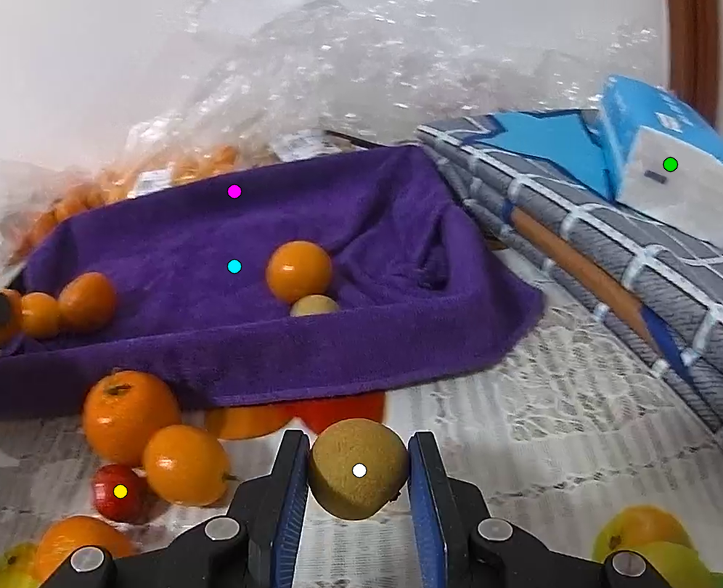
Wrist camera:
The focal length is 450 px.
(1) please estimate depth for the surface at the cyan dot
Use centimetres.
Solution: Around 28 cm
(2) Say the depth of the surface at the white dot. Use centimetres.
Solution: Around 10 cm
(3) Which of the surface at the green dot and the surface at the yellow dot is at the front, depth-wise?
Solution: The surface at the yellow dot
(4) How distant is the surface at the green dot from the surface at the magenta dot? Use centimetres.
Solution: Around 31 cm
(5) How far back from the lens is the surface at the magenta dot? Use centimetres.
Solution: Around 35 cm
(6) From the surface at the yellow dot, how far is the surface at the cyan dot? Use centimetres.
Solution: Around 17 cm
